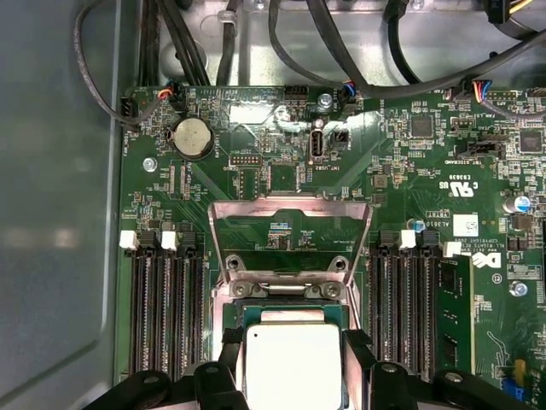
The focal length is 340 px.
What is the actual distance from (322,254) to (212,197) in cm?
6.6

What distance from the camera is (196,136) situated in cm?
17.7

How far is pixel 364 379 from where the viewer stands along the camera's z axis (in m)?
0.111

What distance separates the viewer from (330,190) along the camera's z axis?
180 millimetres

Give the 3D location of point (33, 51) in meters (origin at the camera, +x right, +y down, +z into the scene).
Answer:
(-0.087, -0.057, 0.121)

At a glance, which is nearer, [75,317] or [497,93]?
[75,317]

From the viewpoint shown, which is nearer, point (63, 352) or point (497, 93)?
point (63, 352)

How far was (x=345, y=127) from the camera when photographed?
18.2 cm

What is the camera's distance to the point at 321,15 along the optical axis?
12.5cm

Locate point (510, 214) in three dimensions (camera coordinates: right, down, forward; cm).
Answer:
(12.6, 0.3, 17.7)

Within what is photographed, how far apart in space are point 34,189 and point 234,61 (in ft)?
0.426

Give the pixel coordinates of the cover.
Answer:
(290, 206)

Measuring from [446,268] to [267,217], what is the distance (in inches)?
3.58

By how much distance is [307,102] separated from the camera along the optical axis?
18.3 cm

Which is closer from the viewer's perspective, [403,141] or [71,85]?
[71,85]

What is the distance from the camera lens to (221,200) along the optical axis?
0.183m

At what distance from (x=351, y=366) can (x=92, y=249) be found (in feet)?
0.421

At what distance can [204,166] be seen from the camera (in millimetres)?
182
